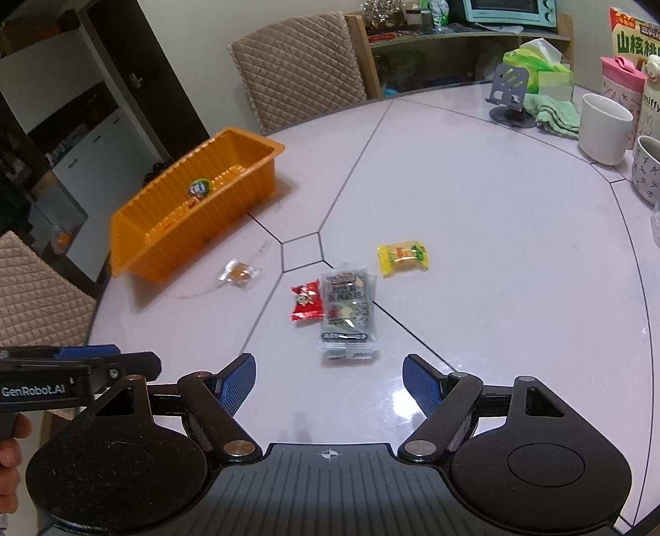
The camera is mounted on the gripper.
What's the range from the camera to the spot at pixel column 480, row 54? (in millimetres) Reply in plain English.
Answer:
The spot at pixel column 480, row 54 sits 917 millimetres from the camera.
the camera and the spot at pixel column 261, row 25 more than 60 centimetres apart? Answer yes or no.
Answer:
yes
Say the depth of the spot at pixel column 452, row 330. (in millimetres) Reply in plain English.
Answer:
From where the picture was taken, the spot at pixel column 452, row 330 is about 235 millimetres away.
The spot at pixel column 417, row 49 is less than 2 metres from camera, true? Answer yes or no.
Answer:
yes
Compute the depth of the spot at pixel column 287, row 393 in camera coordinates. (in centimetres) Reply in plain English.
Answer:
From where the picture was taken, the spot at pixel column 287, row 393 is about 24.3 centimetres away.
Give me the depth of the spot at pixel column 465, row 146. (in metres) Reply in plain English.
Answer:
The spot at pixel column 465, row 146 sits 0.374 metres from the camera.
